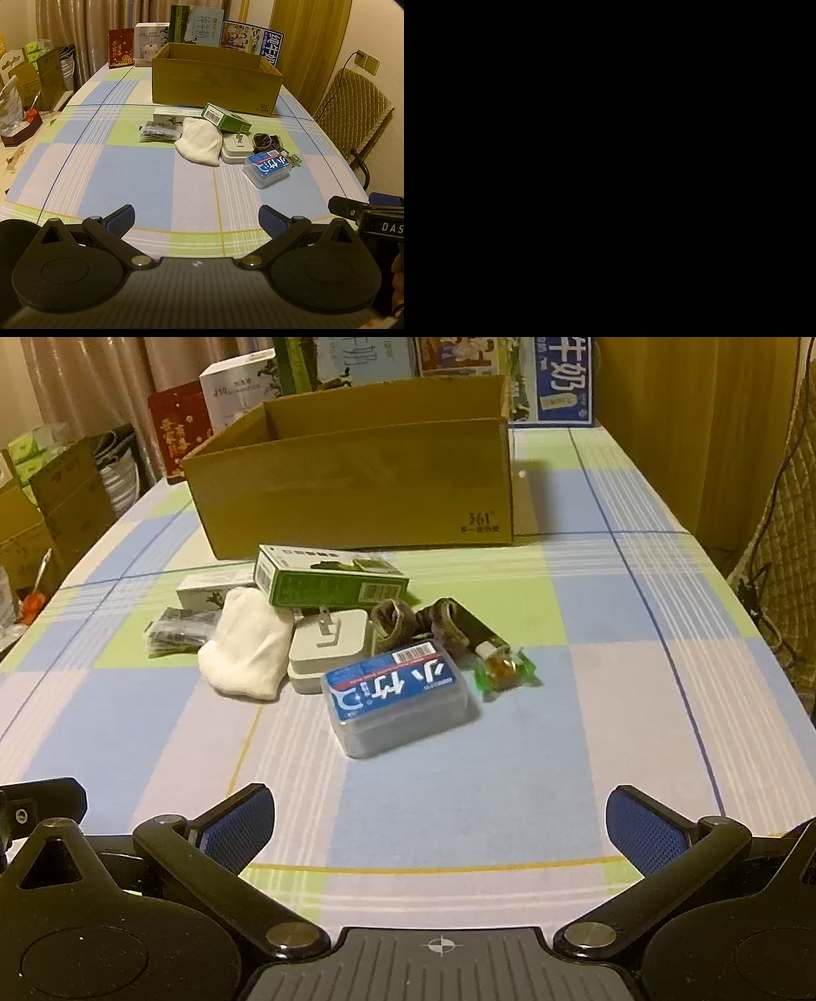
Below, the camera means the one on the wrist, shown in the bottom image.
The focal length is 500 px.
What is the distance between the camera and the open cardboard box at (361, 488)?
46.3 centimetres
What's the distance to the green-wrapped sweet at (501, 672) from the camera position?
33.3 centimetres
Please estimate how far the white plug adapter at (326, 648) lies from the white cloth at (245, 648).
6.8 centimetres
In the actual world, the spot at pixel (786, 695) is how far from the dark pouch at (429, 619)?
26.8 centimetres
